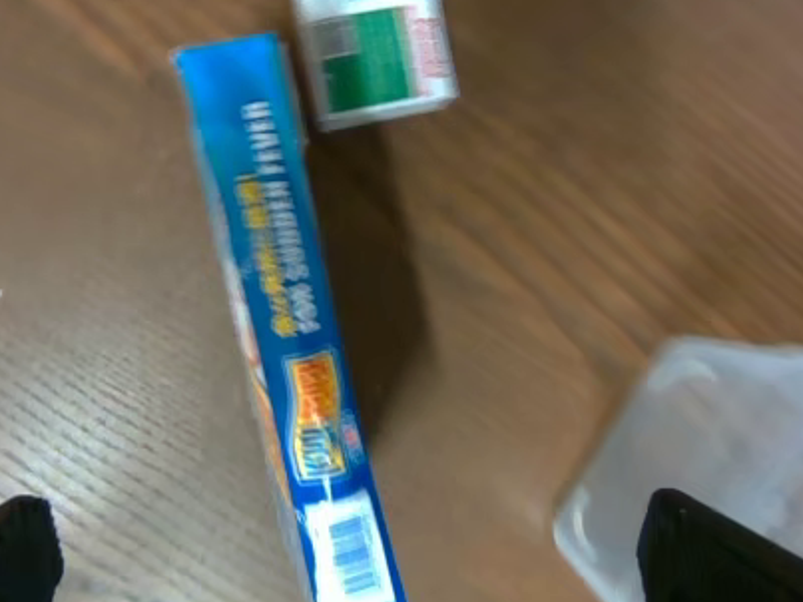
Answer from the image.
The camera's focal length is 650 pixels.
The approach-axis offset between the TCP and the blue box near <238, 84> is 10cm.
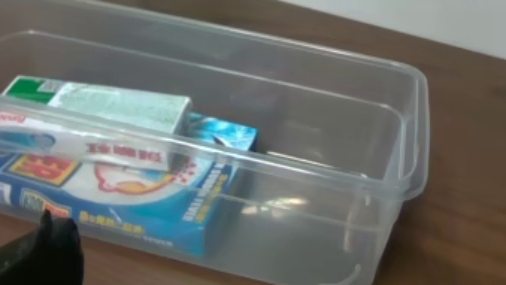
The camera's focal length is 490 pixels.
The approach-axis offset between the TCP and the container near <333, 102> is 24cm.
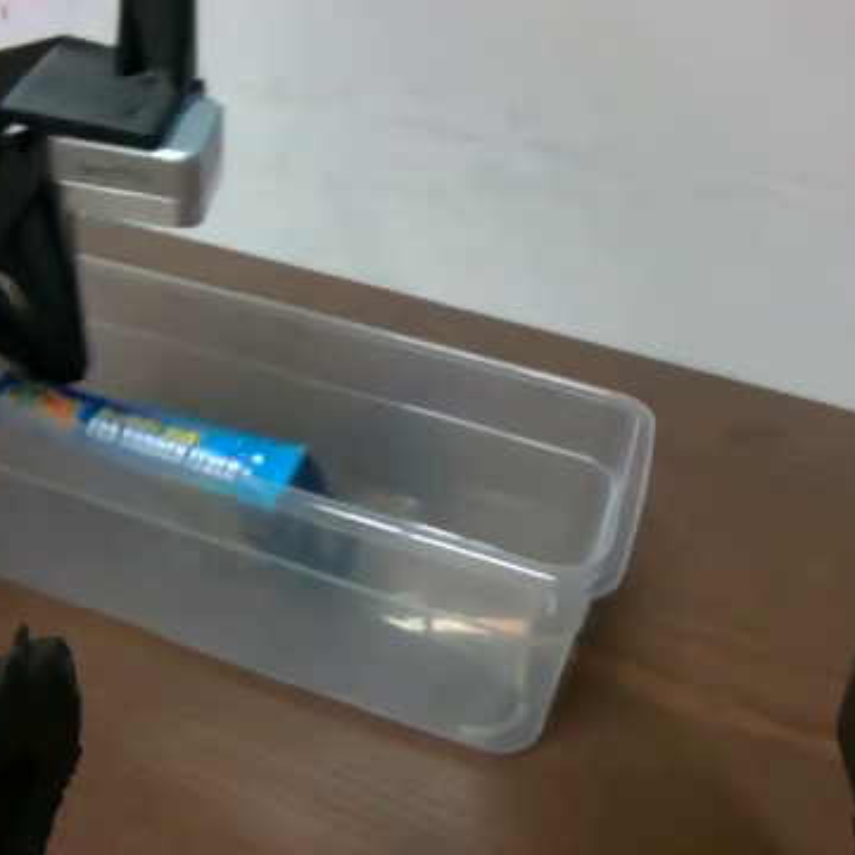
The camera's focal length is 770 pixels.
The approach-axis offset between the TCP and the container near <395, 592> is 12cm.
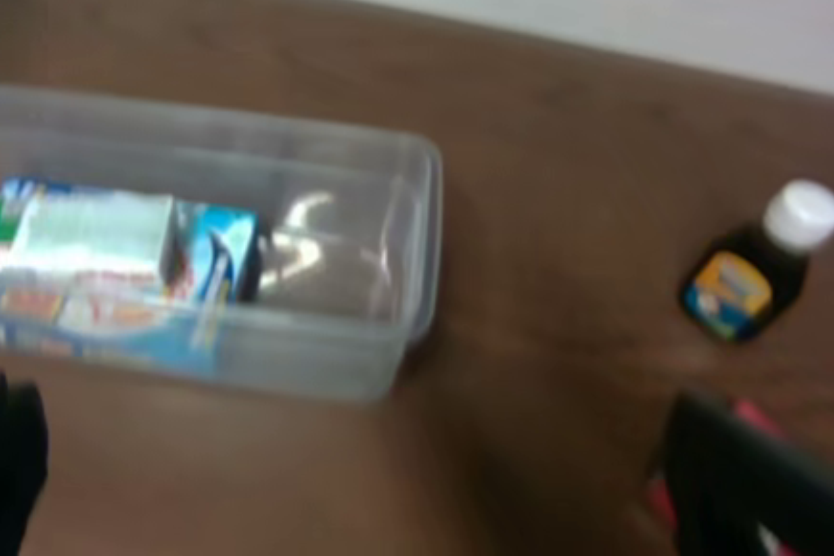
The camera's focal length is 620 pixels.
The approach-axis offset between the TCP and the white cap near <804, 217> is 21cm.
